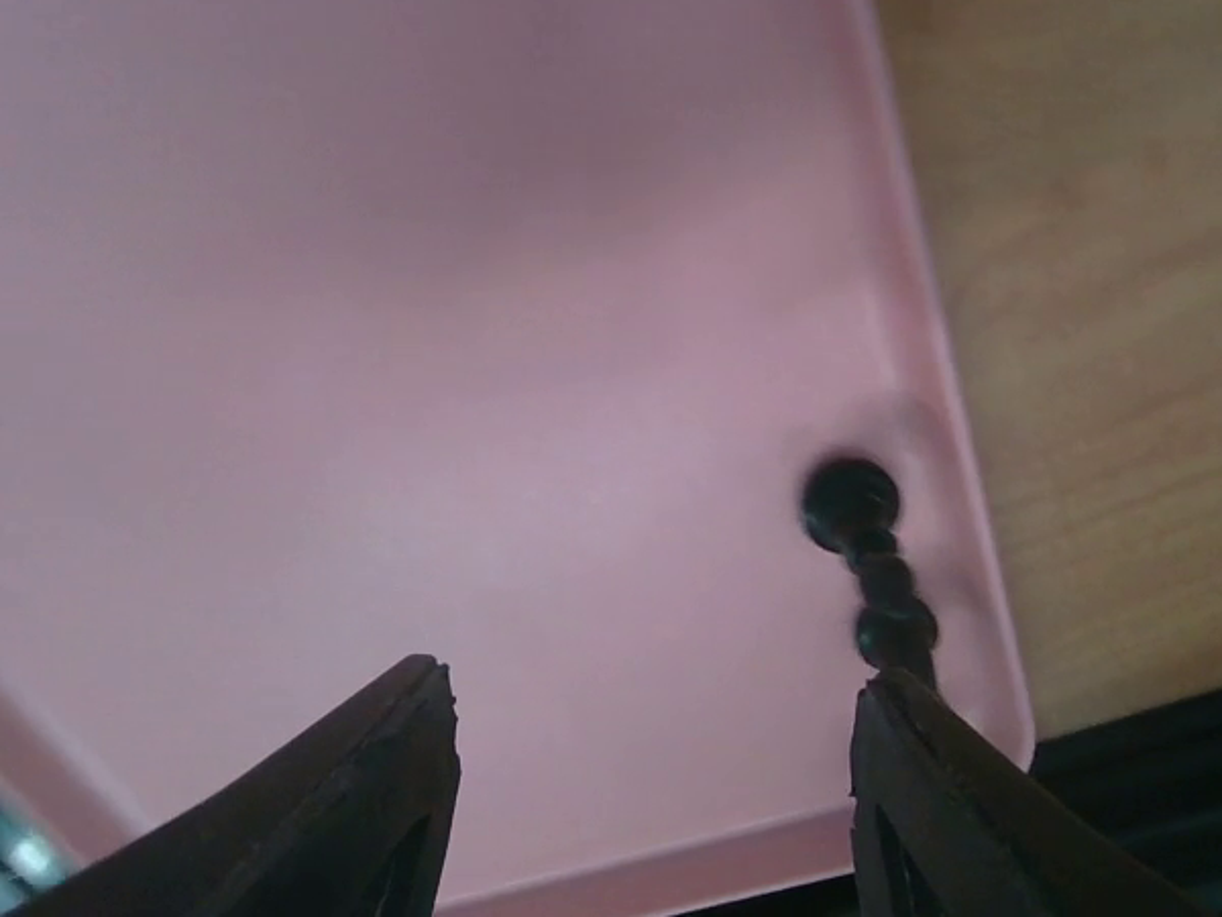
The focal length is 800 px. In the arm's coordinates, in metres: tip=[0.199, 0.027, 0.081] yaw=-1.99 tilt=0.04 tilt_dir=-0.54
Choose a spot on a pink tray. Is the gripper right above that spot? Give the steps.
Pink tray: at (459, 284)
Where the gripper would land: (662, 463)
Error right in the image ~ -0.037 m
Error up in the image ~ 0.036 m
Image right, in the arm's axes = (cos(yaw), sin(yaw)) = (cos(-1.99), sin(-1.99)) = (-0.407, -0.913)
Image up, in the arm's axes = (-sin(yaw), cos(yaw)) = (0.913, -0.407)
Move = error right * image right + error up * image up = -0.037 * (-0.407, -0.913) + 0.036 * (0.913, -0.407) = (0.048, 0.019) m
Goal = tip + move = (0.199, 0.027) + (0.048, 0.019) = (0.247, 0.046) m
Distance to move = sqrt(0.048**2 + 0.019**2) = 0.052 m
Lined up (within 0.02 m)? 0.052 >= 0.02, so no
